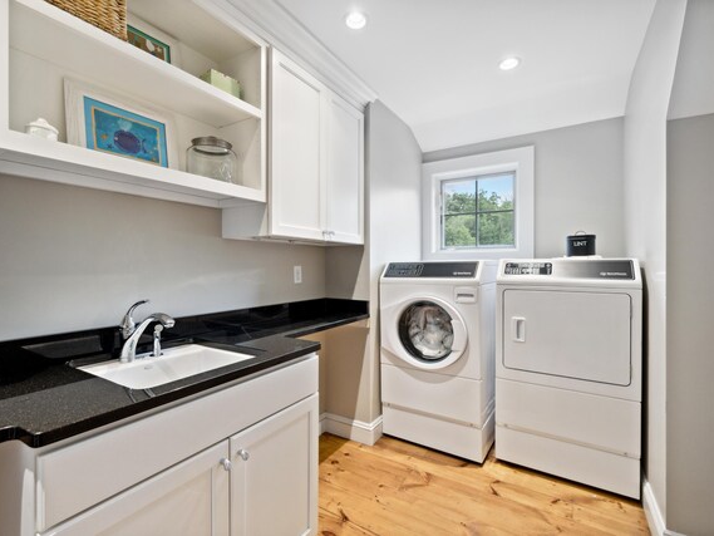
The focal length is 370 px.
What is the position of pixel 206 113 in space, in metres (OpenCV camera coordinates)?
(-0.66, -0.68, 1.64)

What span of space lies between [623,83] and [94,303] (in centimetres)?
307

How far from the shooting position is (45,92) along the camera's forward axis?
122cm

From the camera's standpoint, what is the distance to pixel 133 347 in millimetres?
1346

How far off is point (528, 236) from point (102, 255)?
8.93 feet

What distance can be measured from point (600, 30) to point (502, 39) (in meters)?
0.46

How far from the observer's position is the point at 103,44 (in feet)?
3.77

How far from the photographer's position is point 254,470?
124cm

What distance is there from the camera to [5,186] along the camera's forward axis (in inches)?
46.2

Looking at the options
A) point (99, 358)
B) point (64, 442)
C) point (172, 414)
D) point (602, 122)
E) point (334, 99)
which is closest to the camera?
point (64, 442)

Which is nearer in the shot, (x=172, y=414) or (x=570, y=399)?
(x=172, y=414)

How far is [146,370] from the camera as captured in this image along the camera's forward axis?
138 centimetres

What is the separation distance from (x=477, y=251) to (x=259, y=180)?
2.06m

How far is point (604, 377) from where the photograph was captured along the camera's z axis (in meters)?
1.92

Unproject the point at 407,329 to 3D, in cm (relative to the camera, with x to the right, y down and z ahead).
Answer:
(34, 41, 251)

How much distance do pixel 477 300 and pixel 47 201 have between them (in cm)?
203

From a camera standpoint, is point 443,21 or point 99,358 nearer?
point 99,358

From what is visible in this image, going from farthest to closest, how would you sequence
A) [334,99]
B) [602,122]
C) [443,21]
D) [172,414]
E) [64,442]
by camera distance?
[602,122], [334,99], [443,21], [172,414], [64,442]

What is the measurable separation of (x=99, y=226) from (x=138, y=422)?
33.1 inches

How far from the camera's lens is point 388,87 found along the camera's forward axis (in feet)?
7.98

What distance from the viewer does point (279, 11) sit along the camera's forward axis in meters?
1.67

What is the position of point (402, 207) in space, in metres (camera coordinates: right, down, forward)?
(0.35, -0.47, 2.92)

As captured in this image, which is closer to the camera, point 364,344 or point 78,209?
point 78,209
